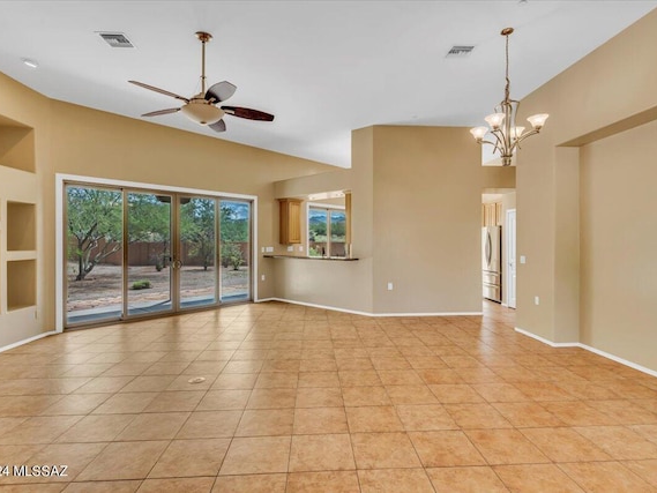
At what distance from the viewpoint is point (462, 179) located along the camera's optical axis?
6116 mm

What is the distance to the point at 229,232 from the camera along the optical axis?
7271 millimetres

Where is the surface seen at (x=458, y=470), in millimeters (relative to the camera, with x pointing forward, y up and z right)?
(2025, -1375, 802)

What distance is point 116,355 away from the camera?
4171mm

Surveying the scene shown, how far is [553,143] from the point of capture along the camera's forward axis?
4.30 m

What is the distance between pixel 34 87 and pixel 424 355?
639 centimetres

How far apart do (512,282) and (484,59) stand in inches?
185

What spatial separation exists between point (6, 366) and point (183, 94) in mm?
4056

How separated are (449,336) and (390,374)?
1738 millimetres

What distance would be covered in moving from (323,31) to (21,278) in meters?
5.35

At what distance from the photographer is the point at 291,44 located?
12.1ft

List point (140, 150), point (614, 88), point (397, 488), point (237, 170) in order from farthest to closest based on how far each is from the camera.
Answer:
point (237, 170), point (140, 150), point (614, 88), point (397, 488)

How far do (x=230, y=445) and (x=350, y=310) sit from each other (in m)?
4.34

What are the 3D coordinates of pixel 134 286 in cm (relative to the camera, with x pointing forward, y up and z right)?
(597, -72, -343)

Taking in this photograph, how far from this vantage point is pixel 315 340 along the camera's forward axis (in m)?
4.72

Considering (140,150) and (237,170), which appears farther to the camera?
(237,170)

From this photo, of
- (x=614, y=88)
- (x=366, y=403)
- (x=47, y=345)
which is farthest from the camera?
(x=47, y=345)

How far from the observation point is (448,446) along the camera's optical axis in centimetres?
226

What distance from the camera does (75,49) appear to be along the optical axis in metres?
3.80

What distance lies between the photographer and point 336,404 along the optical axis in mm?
2845

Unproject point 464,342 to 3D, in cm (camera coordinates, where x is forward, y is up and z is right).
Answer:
(454, -132, 188)

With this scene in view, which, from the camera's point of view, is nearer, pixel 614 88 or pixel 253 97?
pixel 614 88
